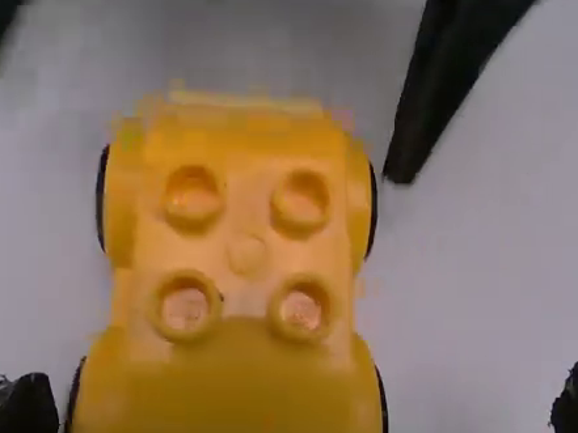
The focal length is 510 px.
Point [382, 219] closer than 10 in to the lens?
Yes.
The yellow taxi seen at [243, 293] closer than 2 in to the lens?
No.
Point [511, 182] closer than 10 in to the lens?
Yes.
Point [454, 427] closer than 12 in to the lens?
Yes.
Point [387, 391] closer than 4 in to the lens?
No.
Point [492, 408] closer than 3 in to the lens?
No.
